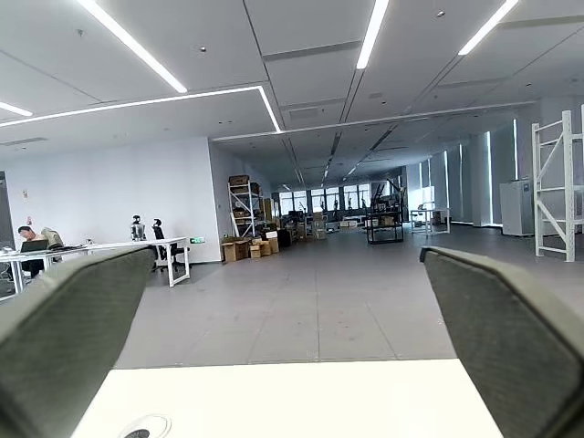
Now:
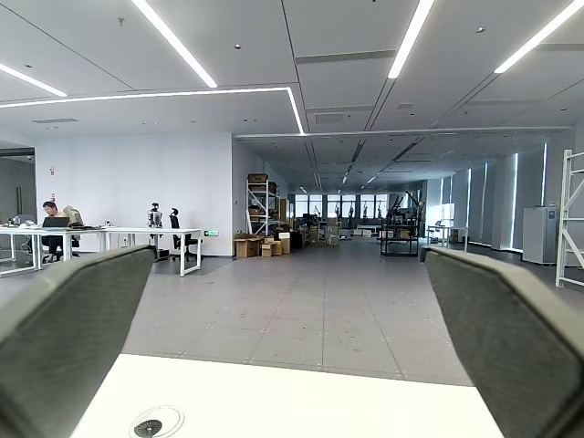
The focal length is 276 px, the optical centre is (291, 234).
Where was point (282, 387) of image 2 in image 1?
[268, 382]
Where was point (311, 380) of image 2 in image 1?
[297, 372]
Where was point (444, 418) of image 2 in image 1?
[423, 391]
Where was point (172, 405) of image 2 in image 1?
[159, 413]
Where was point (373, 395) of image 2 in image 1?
[356, 378]
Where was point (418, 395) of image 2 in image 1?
[398, 373]
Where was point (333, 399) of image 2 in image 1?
[318, 386]
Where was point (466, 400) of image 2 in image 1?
[444, 372]
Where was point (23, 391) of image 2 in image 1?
on the gripper
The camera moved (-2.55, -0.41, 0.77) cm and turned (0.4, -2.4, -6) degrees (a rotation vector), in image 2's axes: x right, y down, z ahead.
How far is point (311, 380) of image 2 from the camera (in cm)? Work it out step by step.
Match in image 1: (297, 372)
Lens distortion: small
With the camera's turn undone = (297, 372) rotated by (-0.4, 2.4, 6) degrees = (294, 375)
Shift in x = 294 - 311 = -17 px
Pixels from centre = 294 - 291 = 3 px
Depth = (focal length · move right - pixels from centre · move ahead) / shift = (276 · (-2.55) - 3 · 0.77) / (-17) = (-703.8 - 2.31) / (-17) = -706.11 / (-17) = 41.5 cm
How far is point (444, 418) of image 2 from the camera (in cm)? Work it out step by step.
Match in image 1: (423, 391)
Lens distortion: small
With the camera's turn undone = (423, 391) rotated by (-0.4, 2.4, 6) degrees = (420, 411)
Shift in x = 420 - 444 = -24 px
Pixels from centre = 420 - 291 = 129 px
Depth = (focal length · move right - pixels from centre · move ahead) / shift = (276 · (-2.55) - 129 · 0.77) / (-24) = (-703.8 - 99.33) / (-24) = -803.13 / (-24) = 33.5 cm
